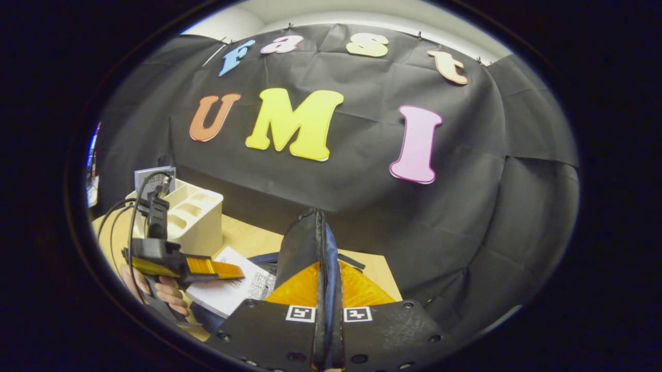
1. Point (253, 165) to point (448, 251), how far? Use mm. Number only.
873
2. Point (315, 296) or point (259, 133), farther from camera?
point (259, 133)
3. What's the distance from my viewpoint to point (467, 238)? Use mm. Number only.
484
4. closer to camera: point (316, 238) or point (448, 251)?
point (316, 238)
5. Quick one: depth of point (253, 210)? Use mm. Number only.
663
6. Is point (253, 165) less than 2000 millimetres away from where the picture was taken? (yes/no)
Yes
